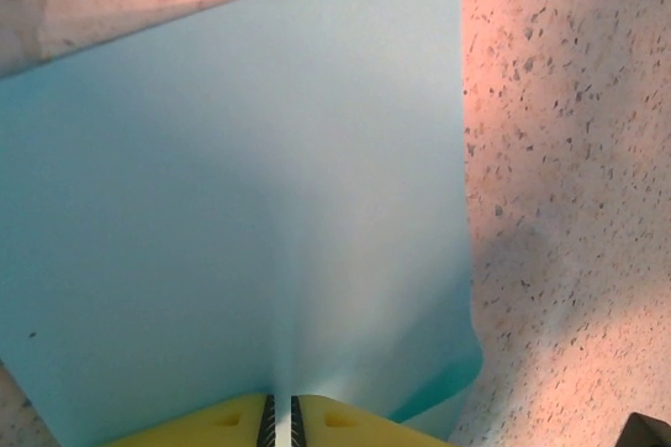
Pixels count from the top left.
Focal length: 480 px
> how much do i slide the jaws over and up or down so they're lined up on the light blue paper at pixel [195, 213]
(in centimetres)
Left: 1.3 cm and up: 4.4 cm.
